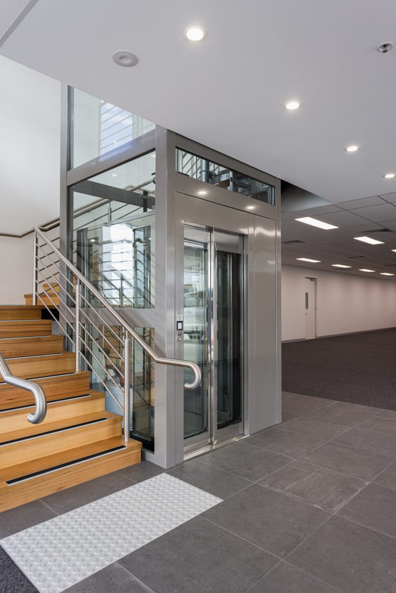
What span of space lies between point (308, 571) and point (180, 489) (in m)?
1.17

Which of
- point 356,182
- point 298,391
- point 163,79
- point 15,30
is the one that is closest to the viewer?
point 15,30

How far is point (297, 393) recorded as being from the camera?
633 cm

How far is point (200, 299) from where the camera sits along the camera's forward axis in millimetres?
3900

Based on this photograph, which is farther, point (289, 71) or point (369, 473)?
point (369, 473)

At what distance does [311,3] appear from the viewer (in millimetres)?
1894

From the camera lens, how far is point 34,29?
2.09 m

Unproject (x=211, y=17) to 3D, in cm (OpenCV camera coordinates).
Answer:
(7, -141, 198)

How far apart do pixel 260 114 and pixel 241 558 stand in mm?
3011

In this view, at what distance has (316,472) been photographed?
3.31 meters

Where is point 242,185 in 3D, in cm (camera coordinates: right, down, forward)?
(48, -121, 426)

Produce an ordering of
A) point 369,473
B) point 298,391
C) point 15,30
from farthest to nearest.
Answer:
1. point 298,391
2. point 369,473
3. point 15,30

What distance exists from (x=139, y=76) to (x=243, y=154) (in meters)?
1.62

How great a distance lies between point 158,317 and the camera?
3453 millimetres

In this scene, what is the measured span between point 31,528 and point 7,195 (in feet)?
17.7

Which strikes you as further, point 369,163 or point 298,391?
point 298,391

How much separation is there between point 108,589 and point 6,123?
22.0ft

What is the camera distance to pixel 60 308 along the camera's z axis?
470 centimetres

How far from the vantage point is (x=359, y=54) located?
2.30 m

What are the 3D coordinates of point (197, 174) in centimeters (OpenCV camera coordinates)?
(-1, -115, 373)

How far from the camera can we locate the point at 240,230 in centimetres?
419

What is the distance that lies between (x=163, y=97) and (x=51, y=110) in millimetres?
5222

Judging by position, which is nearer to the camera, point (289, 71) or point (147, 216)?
point (289, 71)
